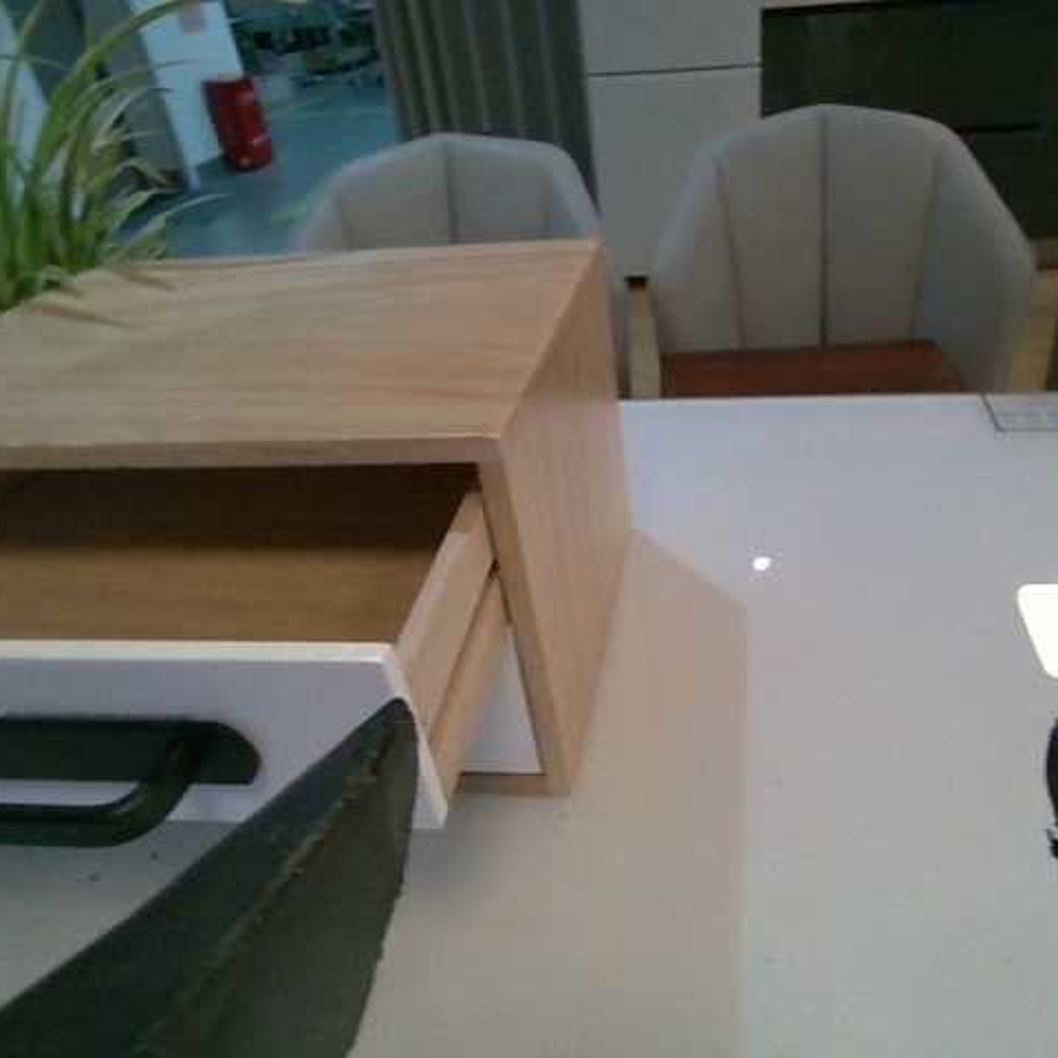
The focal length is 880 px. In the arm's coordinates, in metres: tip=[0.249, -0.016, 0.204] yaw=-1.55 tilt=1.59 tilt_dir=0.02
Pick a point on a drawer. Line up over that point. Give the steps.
Drawer: at (199, 684)
Going straight down, the gripper lands: below the image
Gap right in the image ≈ -0.154 m
Gap up in the image ≈ 0.133 m
Image right, in the arm's axes = (cos(yaw), sin(yaw)) = (cos(-1.55), sin(-1.55)) = (0.021, -1.000)
Image up, in the arm's axes = (-sin(yaw), cos(yaw)) = (1.000, 0.021)
Move = gap right · image right + gap up · image up = -0.154 · (0.021, -1.000) + 0.133 · (1.000, 0.021) = (0.130, 0.157) m
Target = tip + move = (0.249, -0.016) + (0.130, 0.157) = (0.379, 0.141) m
Length of the move = √(0.130² + 0.157²) = 0.204 m
Lined up already (within 0.02 m)? 0.204 ≥ 0.02, so no
